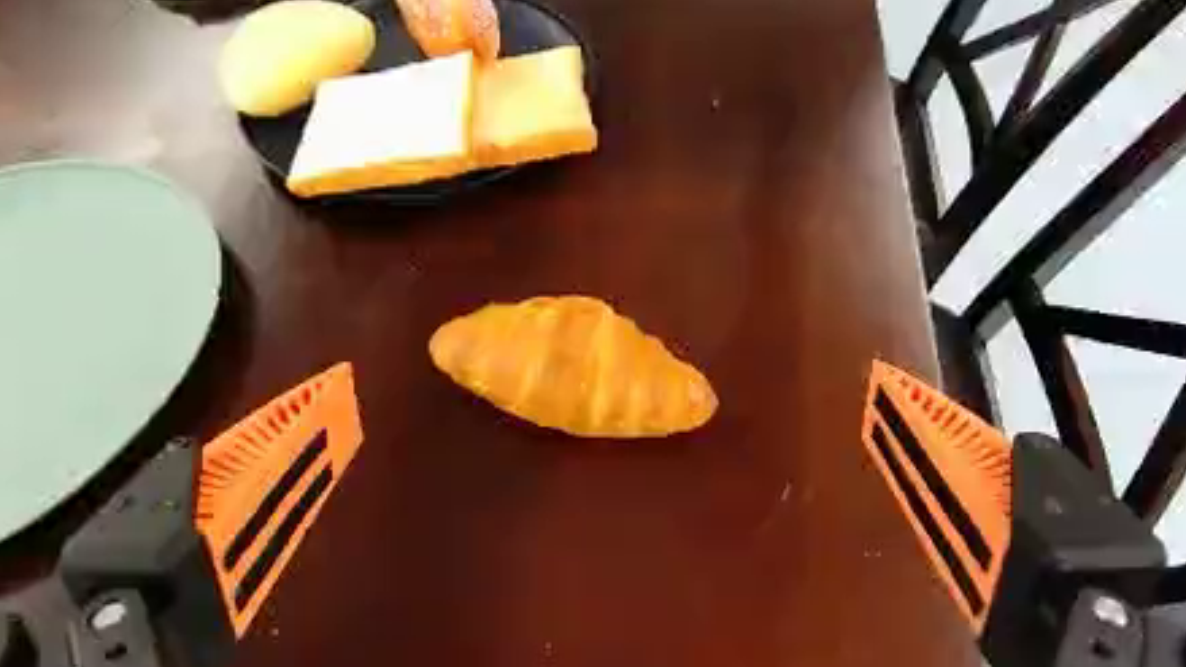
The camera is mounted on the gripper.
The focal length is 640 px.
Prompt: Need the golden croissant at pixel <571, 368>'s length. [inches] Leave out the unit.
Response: 4.9

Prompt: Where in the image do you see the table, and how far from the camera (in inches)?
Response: <757, 198>, 16.4 inches

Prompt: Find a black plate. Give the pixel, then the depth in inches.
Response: <414, 187>, 15.9 inches

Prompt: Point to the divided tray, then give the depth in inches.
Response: Not in frame

